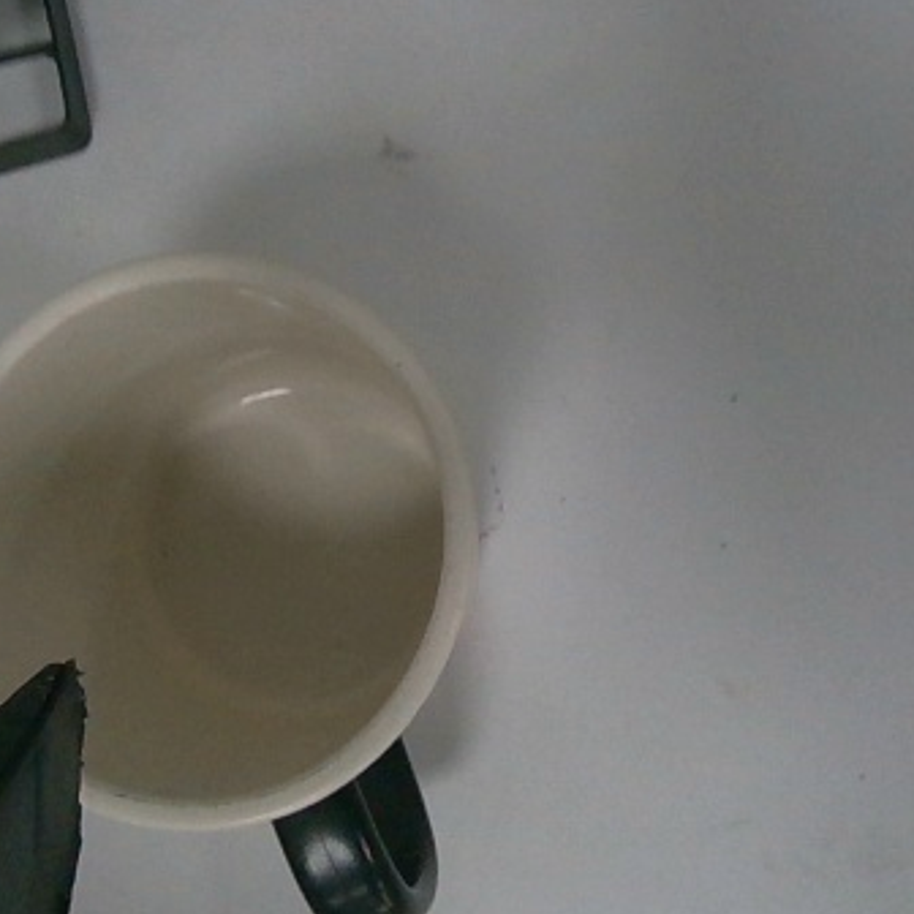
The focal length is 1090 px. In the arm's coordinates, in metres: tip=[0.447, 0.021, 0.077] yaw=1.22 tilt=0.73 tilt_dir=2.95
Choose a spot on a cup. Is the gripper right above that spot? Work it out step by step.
Cup: pixel (202, 482)
Spot straight below the gripper: (517, 652)
Gap right in the image ~ -0.075 m
Gap up in the image ~ 0.040 m
Image right, in the arm's axes = (cos(yaw), sin(yaw)) = (cos(1.22), sin(1.22)) = (0.344, 0.939)
Image up, in the arm's axes = (-sin(yaw), cos(yaw)) = (-0.939, 0.344)
Move = gap right * image right + gap up * image up = -0.075 * (0.344, 0.939) + 0.040 * (-0.939, 0.344) = (-0.063, -0.057) m
Goal = tip + move = (0.447, 0.021) + (-0.063, -0.057) = (0.384, -0.036) m
Length of the move = sqrt((-0.063)**2 + (-0.057)**2) = 0.085 m
Lined up (within 0.02 m)? 0.085 >= 0.02, so no
